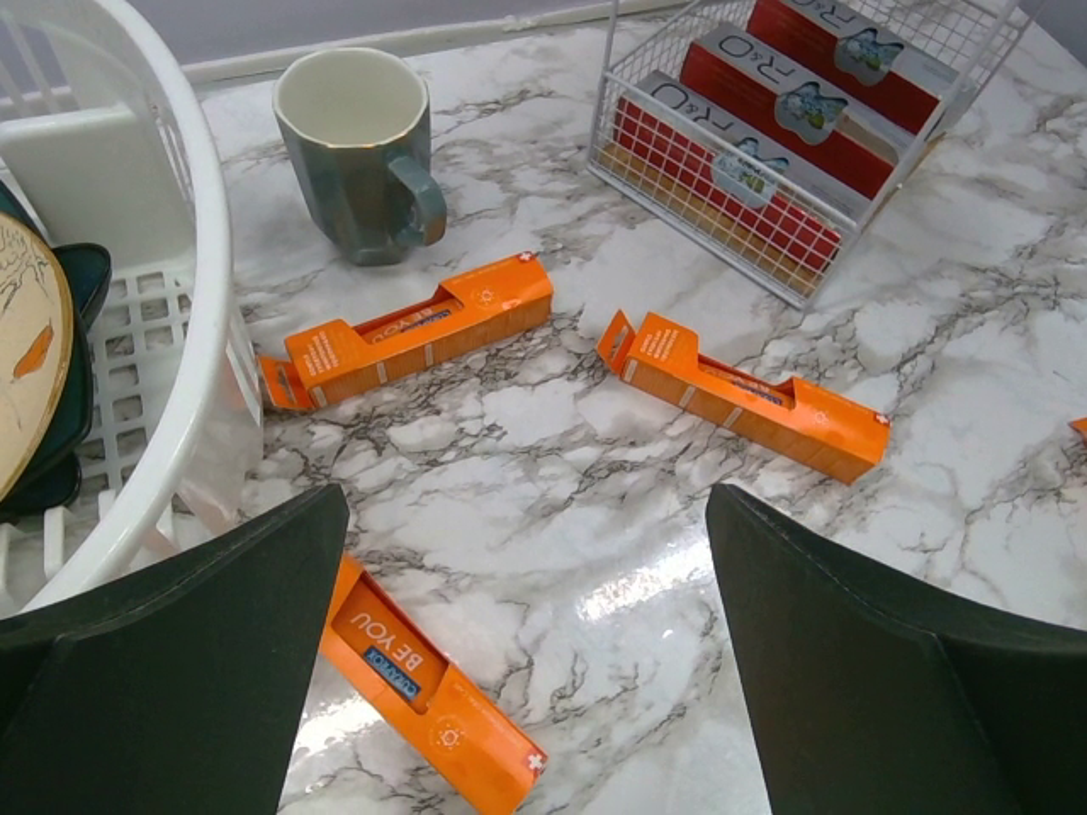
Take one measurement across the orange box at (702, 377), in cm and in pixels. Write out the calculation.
True size ≈ 17.6 cm
Edge pixels: (605, 334), (881, 456)
Size in pixels = √((881 − 605)² + (456 − 334)²) = 302 px
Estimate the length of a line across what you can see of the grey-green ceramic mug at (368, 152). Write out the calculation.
True size ≈ 7.9 cm
Edge pixels: (297, 176), (428, 133)
Size in pixels = √((428 − 297)² + (176 − 133)²) = 138 px
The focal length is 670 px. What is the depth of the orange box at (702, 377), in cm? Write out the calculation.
Distance from the camera = focal length × true size ÷ size in pixels = 670 × 17.6 ÷ 302 = 39.0 cm
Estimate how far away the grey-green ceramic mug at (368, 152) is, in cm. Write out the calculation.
Distance from the camera = focal length × true size ÷ size in pixels = 670 × 7.9 ÷ 138 = 38.4 cm
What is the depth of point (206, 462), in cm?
28.1
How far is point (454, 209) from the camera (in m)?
0.478
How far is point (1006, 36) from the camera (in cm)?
65.1
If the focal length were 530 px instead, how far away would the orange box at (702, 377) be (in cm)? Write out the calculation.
Distance from the camera = focal length × true size ÷ size in pixels = 530 × 17.6 ÷ 302 = 30.9 cm
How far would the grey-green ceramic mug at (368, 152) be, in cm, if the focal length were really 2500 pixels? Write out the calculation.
Distance from the camera = focal length × true size ÷ size in pixels = 2500 × 7.9 ÷ 138 = 143.1 cm
